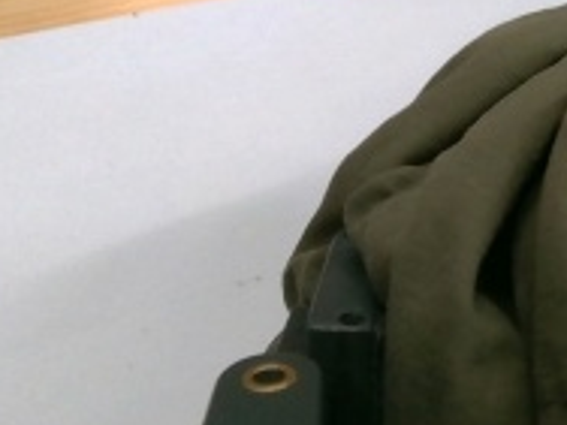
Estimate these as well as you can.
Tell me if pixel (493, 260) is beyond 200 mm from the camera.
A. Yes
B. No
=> B
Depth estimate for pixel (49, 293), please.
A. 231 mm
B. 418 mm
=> A
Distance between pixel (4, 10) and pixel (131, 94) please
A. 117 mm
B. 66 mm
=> A
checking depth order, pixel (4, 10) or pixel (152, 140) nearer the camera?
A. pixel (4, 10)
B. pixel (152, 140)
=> B
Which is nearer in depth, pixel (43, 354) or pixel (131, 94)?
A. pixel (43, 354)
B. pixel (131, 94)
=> A
